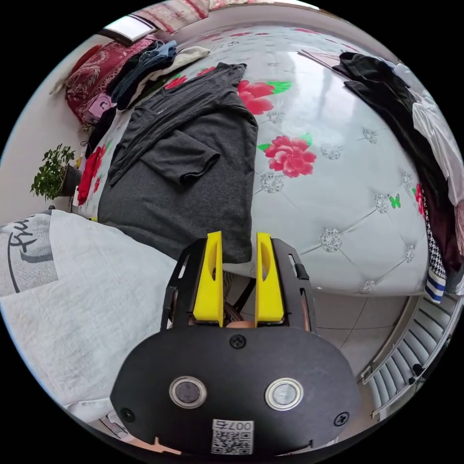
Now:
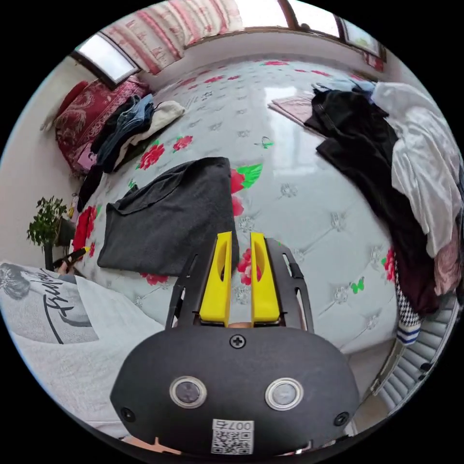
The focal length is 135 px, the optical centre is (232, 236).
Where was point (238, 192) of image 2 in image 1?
[267, 96]
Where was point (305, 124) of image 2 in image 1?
[333, 68]
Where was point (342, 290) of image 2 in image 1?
[382, 198]
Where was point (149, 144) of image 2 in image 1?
[169, 79]
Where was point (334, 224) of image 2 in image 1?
[366, 136]
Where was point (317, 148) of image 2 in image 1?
[345, 82]
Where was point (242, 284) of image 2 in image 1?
[272, 170]
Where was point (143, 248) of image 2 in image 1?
[154, 154]
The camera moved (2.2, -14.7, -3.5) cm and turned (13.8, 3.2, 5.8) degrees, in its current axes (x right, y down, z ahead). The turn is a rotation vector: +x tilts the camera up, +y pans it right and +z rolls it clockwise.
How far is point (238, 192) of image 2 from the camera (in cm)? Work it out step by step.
Same point in image 1: (267, 96)
Lens distortion: too large to triangulate
Estimated depth ≈ 28.7 cm
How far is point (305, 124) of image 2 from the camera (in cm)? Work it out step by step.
Same point in image 1: (333, 68)
Lens distortion: too large to triangulate
Estimated depth ≈ 27.3 cm
